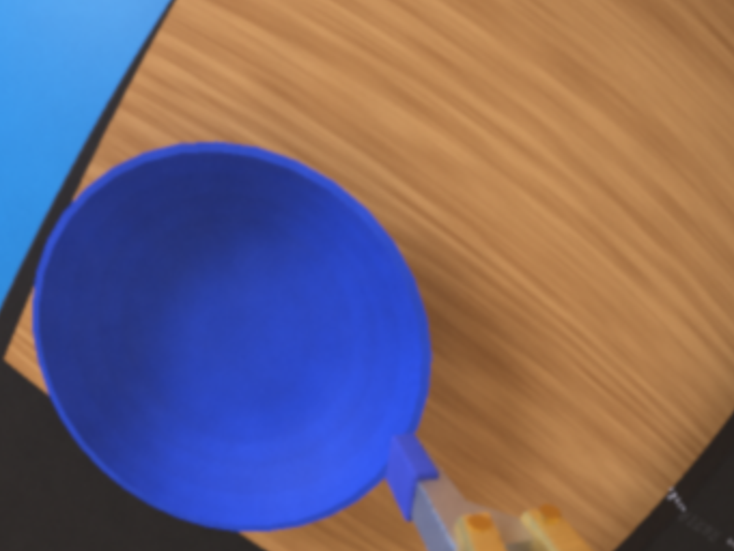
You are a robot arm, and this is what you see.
Input: Tell me how much more distant the spot at pixel (636, 410) is than the spot at pixel (50, 244).
A. 4.8 centimetres
B. 3.2 centimetres
Output: B
Input: Tell me how much more distant the spot at pixel (67, 487) is than the spot at pixel (418, 24).
A. 12.6 centimetres
B. 6.1 centimetres
Output: B
Input: Tell me how much more distant the spot at pixel (431, 422) is than the spot at pixel (590, 143).
Output: 2.9 centimetres
